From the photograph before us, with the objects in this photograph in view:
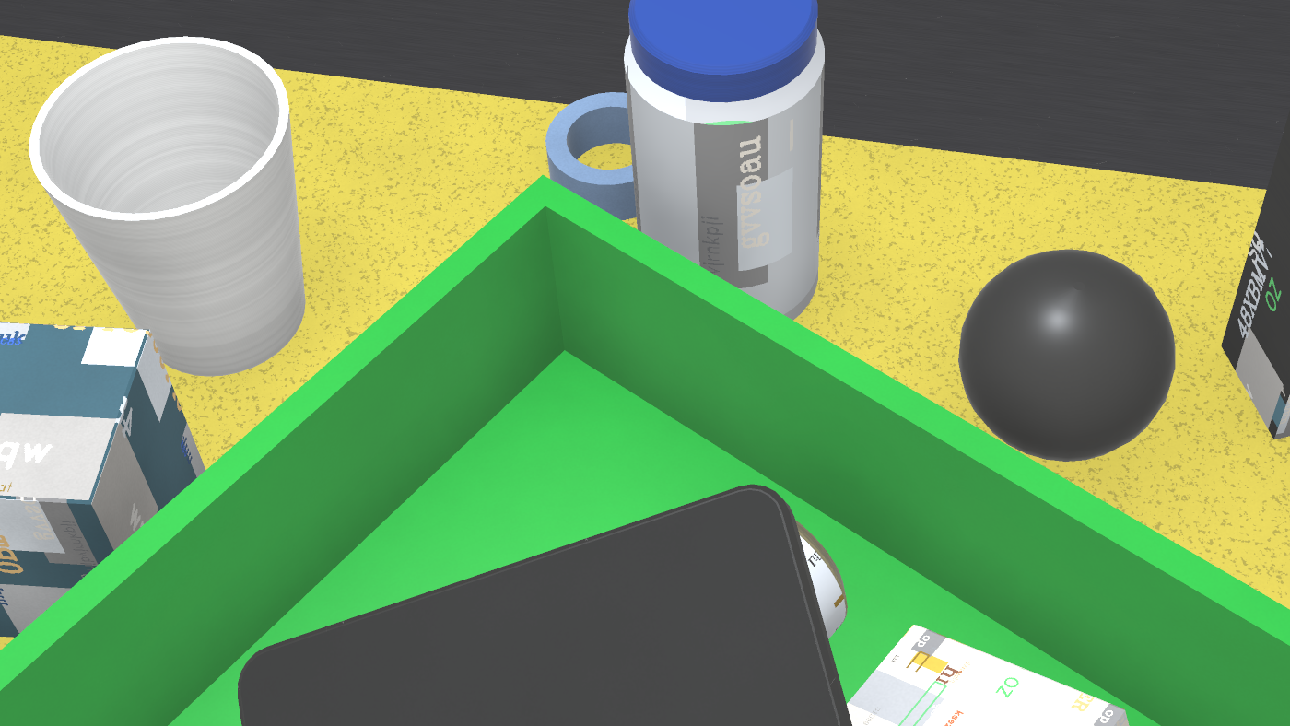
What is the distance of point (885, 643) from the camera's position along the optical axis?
583mm

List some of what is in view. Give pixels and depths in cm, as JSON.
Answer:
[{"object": "ball", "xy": [1067, 355], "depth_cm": 57.7}, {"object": "cup", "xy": [173, 156], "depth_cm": 66.3}]

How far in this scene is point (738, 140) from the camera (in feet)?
1.90

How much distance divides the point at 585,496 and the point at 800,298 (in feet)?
0.33

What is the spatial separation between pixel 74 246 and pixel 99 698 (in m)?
0.22

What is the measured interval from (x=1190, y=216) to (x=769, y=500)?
0.914 ft

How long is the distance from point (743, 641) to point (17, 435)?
22.4 cm

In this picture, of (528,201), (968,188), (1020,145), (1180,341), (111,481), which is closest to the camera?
(111,481)

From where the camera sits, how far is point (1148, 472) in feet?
2.04

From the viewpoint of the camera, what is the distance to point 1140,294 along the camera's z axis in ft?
1.93

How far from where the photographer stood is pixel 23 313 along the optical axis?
68.7 cm

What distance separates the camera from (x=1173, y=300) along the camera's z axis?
2.178ft

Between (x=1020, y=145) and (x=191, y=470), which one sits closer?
(x=191, y=470)

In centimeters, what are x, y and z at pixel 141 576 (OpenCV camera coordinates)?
(-13.8, 5.9, 53.1)

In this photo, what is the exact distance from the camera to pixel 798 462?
0.60 meters

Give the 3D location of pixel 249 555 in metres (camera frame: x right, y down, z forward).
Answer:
(-0.116, 0.056, 0.568)

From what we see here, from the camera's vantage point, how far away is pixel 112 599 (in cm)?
52.5

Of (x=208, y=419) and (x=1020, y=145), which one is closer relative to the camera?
(x=208, y=419)
